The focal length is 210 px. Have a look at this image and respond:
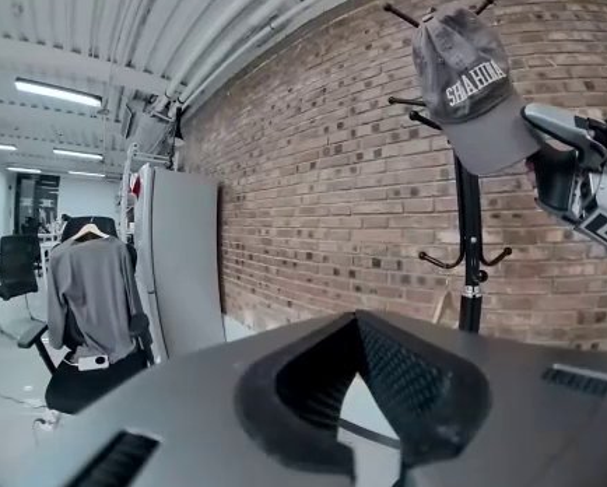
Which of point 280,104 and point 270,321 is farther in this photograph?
point 270,321

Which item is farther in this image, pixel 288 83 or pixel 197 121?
pixel 197 121

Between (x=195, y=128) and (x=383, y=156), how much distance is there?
2.61m

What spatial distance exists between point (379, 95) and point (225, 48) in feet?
4.84

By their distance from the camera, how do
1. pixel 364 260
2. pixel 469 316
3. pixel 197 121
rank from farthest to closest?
pixel 197 121, pixel 364 260, pixel 469 316

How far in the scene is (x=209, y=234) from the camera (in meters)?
1.72

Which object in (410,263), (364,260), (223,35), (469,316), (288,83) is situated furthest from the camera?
(223,35)

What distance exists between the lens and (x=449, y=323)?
0.69 m

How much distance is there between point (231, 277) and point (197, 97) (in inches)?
86.34

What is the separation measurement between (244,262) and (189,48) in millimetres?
2321

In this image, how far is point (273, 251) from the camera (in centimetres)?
137.3

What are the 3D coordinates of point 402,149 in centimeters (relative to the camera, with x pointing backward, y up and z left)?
(-74.4, 38.7, -39.7)

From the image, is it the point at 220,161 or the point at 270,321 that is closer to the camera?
the point at 270,321

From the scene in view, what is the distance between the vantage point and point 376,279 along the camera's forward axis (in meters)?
0.89

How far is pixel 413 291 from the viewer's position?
0.79 metres

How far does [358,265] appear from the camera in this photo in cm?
95.1

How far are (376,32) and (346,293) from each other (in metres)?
1.38

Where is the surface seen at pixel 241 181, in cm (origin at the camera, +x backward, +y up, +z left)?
(-159.9, 46.3, 49.0)

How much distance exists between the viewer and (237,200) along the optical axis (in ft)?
5.41

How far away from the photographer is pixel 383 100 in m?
0.77

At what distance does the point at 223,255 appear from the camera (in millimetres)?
1867

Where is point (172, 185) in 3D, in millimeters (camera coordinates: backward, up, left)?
(-1459, 385, 971)

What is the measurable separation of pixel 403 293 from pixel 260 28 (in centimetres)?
202.8
